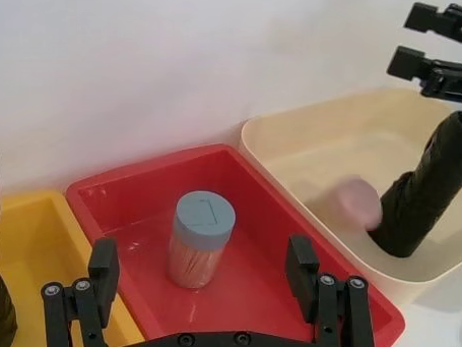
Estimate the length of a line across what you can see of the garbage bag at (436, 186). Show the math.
Actual span ≈ 4.8 cm
Endpoints: (416, 170), (453, 199)
Span in the image = sqrt((453 - 416)^2 + (199 - 170)^2) = 47 px
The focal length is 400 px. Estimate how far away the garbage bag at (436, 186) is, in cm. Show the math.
Depth = focal length * actual span / span in the image = 400 * 4.8 / 47 = 40.9 cm
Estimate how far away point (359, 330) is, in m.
0.136
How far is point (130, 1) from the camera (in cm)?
29.2
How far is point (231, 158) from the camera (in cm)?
42.4
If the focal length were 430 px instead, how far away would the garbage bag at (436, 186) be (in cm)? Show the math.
Depth = focal length * actual span / span in the image = 430 * 4.8 / 47 = 43.9 cm
